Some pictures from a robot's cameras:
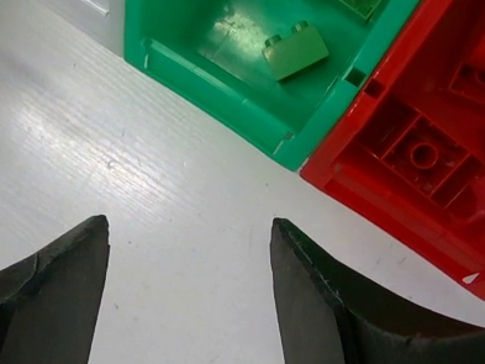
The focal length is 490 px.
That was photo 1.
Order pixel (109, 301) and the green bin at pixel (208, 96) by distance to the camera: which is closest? The green bin at pixel (208, 96).
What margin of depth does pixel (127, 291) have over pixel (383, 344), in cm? About 27.5 cm.
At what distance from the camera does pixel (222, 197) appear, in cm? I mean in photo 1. About 31.3 cm.
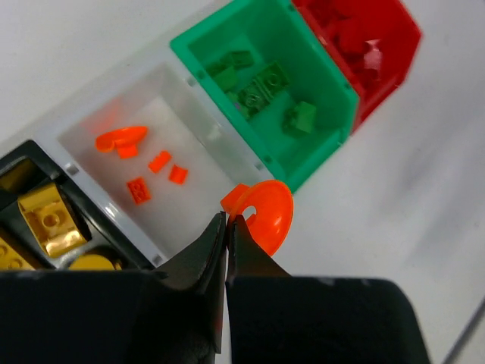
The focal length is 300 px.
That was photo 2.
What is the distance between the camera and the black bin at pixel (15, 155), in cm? About 19.9 cm.
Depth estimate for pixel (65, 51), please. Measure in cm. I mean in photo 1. About 31.8 cm.
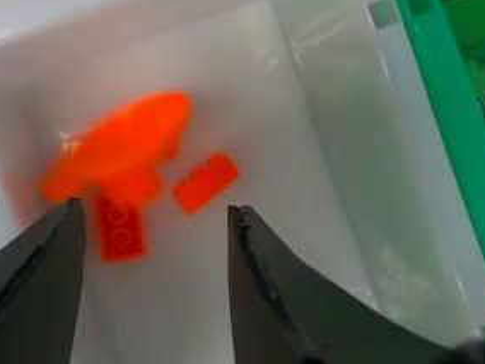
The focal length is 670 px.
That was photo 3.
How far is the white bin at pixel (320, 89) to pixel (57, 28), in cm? About 9.7 cm.
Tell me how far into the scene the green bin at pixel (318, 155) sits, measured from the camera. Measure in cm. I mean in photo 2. About 31.4 cm.
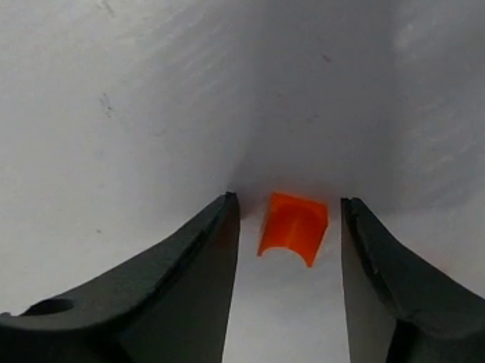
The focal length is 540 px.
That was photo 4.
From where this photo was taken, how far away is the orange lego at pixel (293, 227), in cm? About 15.0 cm.
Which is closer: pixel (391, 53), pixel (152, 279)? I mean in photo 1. Pixel (391, 53).
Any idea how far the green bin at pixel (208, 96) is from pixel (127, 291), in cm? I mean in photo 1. About 15.2 cm.
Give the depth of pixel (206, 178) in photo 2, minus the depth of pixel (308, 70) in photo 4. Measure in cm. 18.5 cm.
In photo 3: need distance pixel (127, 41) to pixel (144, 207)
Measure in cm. About 6.0 cm.
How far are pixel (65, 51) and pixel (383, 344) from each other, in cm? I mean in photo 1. About 31.3 cm.
